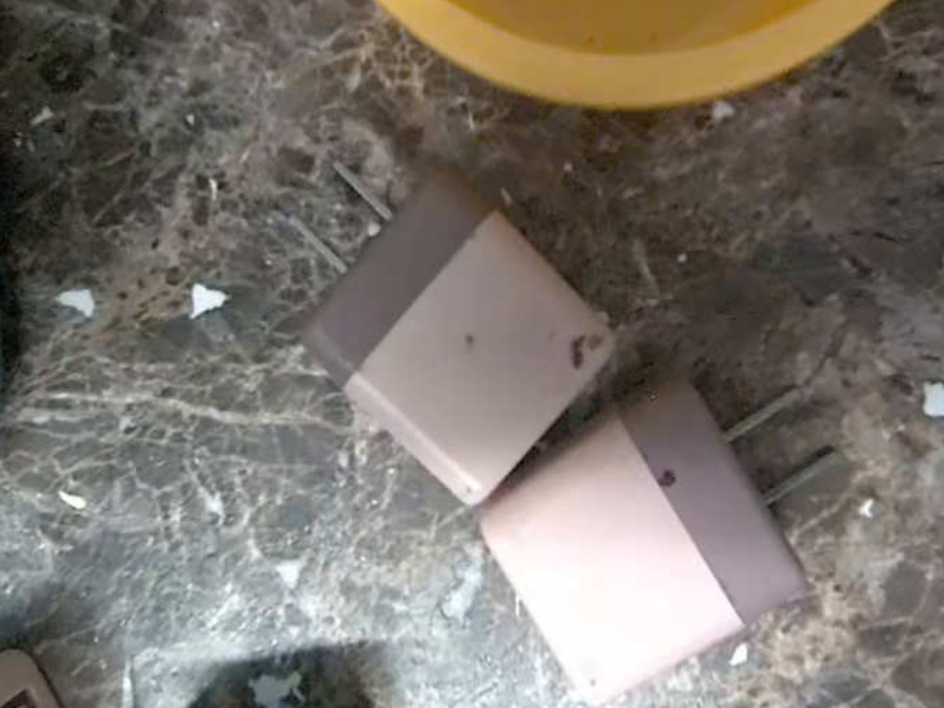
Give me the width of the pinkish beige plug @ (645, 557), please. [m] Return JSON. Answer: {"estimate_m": 0.045}
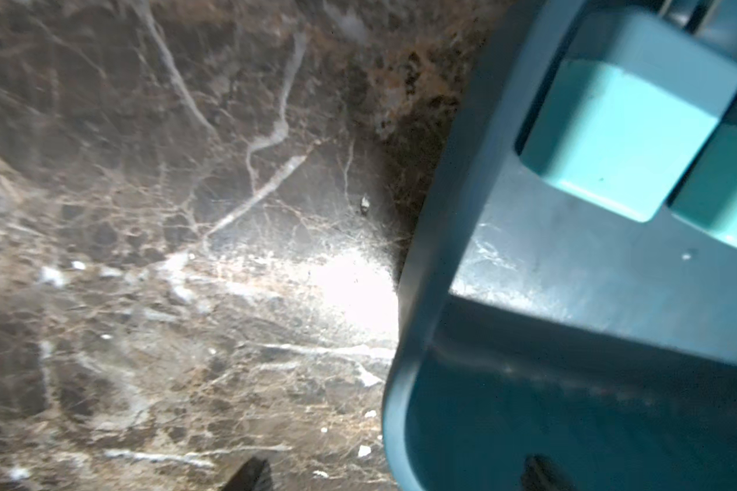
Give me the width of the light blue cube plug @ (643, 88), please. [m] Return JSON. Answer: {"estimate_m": 0.045}
